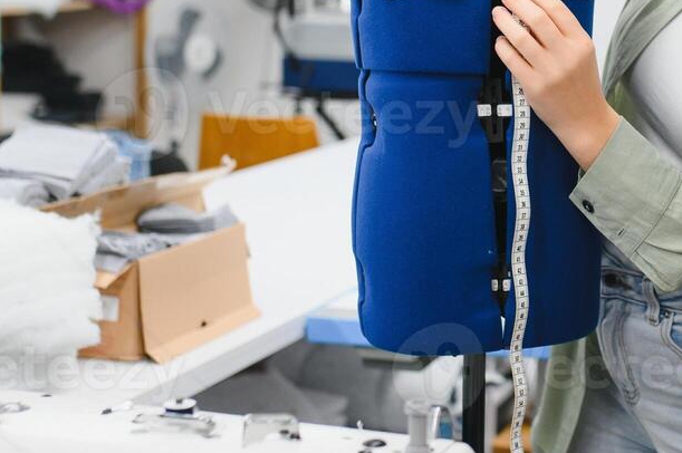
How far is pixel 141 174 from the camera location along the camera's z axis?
253 cm

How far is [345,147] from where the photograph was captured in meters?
4.00

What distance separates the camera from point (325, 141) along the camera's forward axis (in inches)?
233

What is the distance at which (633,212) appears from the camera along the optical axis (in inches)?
47.1

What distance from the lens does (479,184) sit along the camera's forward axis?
128 cm

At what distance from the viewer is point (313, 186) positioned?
3358 mm

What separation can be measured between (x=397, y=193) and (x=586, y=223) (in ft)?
0.64

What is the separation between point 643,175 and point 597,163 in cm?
5

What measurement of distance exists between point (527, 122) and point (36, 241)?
80cm

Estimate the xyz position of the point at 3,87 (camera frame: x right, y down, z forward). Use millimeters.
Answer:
(-1415, -595, 5767)

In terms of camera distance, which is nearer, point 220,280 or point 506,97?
point 506,97

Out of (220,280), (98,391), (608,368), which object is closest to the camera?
(608,368)

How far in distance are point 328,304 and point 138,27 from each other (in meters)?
4.07

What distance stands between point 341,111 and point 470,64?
15.6 ft

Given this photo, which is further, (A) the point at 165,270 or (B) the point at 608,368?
(A) the point at 165,270

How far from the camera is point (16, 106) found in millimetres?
5818

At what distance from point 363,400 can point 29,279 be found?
1.21 m

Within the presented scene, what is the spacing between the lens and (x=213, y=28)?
614 centimetres

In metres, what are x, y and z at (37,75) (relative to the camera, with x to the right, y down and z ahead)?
(-1.30, -0.66, 5.85)

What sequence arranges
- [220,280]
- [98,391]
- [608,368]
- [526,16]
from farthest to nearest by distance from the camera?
[220,280], [98,391], [608,368], [526,16]

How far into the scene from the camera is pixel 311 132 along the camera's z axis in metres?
4.28

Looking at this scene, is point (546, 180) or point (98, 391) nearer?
point (546, 180)

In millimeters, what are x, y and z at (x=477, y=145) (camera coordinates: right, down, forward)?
(132, -79, 1270)
